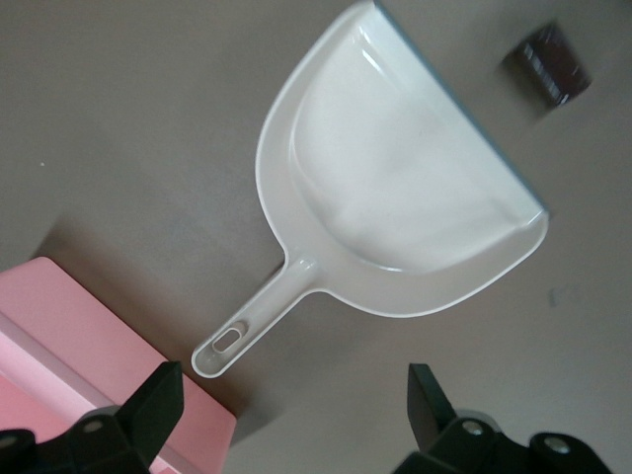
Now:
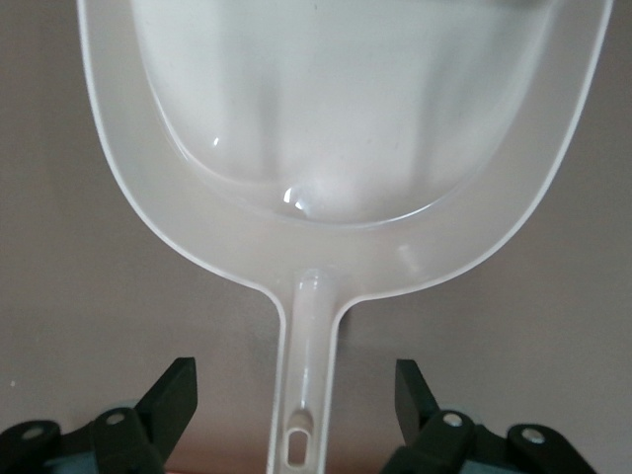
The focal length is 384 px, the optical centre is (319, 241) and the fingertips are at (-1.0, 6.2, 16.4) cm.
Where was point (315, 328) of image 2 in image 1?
[292, 288]
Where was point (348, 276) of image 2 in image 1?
[326, 274]
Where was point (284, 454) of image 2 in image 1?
[217, 338]
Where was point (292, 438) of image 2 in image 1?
[229, 333]
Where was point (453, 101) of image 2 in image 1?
[442, 230]
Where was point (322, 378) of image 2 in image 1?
[272, 316]
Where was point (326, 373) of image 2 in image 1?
[277, 315]
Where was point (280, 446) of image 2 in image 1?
[221, 333]
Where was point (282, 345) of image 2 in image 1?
[270, 284]
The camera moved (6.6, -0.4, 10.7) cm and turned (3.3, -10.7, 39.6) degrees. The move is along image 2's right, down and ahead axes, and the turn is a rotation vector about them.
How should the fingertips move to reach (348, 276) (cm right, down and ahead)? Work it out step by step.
In image 1: (326, 274)
Lens distortion: small
Corrected for the turn = (326, 274) rotated by (-3.3, 10.7, -39.6) degrees = (421, 259)
Disparity in x = 421 − 348 = 73 px
Pixels from centre = 421 − 319 = 102 px
Depth = (focal length × move right − pixels from centre × move ahead) ÷ disparity = (384 × 6.6 − 102 × 10.7) ÷ 73 = (2534.4 − 1091.4) ÷ 73 = 1443 ÷ 73 = 19.8 cm
Right of the camera = (x − centre x) × depth ÷ focal length = (348 − 319) × 19.8 ÷ 384 = 1.5 cm
Down from the camera = (y − centre y) × depth ÷ focal length = (276 − 241) × 19.8 ÷ 384 = 1.8 cm
From the fingertips = (right, down, depth) − fingertips = (1.5, 1.8, 19.8) − (-1.0, 6.2, 16.4) = (2.5, -4.4, 3.4) cm
Between the fingers? no
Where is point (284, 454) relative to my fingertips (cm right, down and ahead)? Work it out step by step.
In image 1: (217, 338)
Lens distortion: small
Corrected for the turn = (217, 338) rotated by (-3.3, 10.7, -39.6) degrees = (376, 378)
Disparity in x = 376 − 284 = 92 px
Pixels from centre = 376 − 319 = 57 px
Depth = (focal length × move right − pixels from centre × move ahead) ÷ disparity = (384 × 6.6 − 57 × 10.7) ÷ 92 = (2534.4 − 609.9) ÷ 92 = 1924.5 ÷ 92 = 20.9 cm
Right of the camera = (x − centre x) × depth ÷ focal length = (284 − 319) × 20.9 ÷ 384 = -1.9 cm
Down from the camera = (y − centre y) × depth ÷ focal length = (454 − 241) × 20.9 ÷ 384 = 11.6 cm
From the fingertips = (right, down, depth) − fingertips = (-1.9, 11.6, 20.9) − (-1.0, 6.2, 16.4) = (-0.9, 5.4, 4.5) cm
Between the fingers? no
